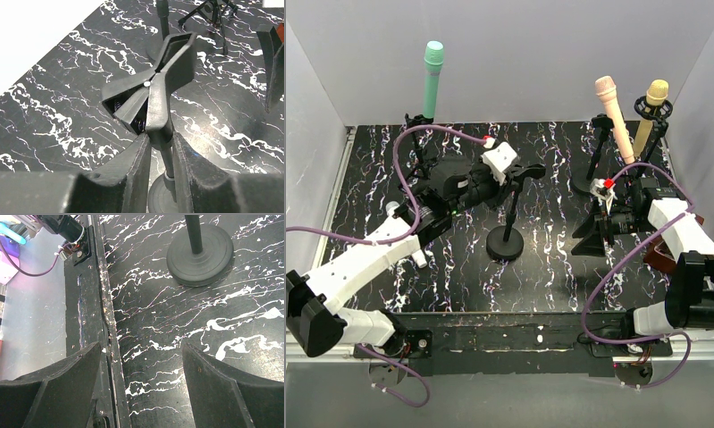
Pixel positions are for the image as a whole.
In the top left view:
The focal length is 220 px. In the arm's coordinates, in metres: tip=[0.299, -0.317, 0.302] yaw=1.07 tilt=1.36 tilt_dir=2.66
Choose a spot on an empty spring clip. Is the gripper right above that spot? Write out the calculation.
Empty spring clip: at (158, 77)
Where the gripper would land: (161, 136)
Offset right in the image ≈ -0.001 m
Offset up in the image ≈ 0.038 m
Image right, in the arm's axes = (cos(yaw), sin(yaw)) = (cos(1.07), sin(1.07)) = (0.480, 0.877)
Image up, in the arm's axes = (-sin(yaw), cos(yaw)) = (-0.877, 0.480)
Move = offset right × image right + offset up × image up = -0.001 × (0.480, 0.877) + 0.038 × (-0.877, 0.480) = (-0.034, 0.017) m
Target = tip + move = (0.299, -0.317) + (-0.034, 0.017) = (0.265, -0.300) m
Length of the move = √((-0.034)² + 0.017²) = 0.038 m
Lined up (within 0.02 m)? 0.038 ≥ 0.02, so no
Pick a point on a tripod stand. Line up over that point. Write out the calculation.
Tripod stand: at (211, 8)
Where the gripper would land: (161, 136)
Offset right in the image ≈ 0.093 m
Offset up in the image ≈ 0.377 m
Image right, in the arm's axes = (cos(yaw), sin(yaw)) = (cos(1.07), sin(1.07)) = (0.480, 0.877)
Image up, in the arm's axes = (-sin(yaw), cos(yaw)) = (-0.877, 0.480)
Move = offset right × image right + offset up × image up = 0.093 × (0.480, 0.877) + 0.377 × (-0.877, 0.480) = (-0.286, 0.263) m
Target = tip + move = (0.299, -0.317) + (-0.286, 0.263) = (0.013, -0.054) m
Length of the move = √((-0.286)² + 0.263²) = 0.389 m
Lined up before the move (within 0.02 m)? 0.389 ≥ 0.02, so no
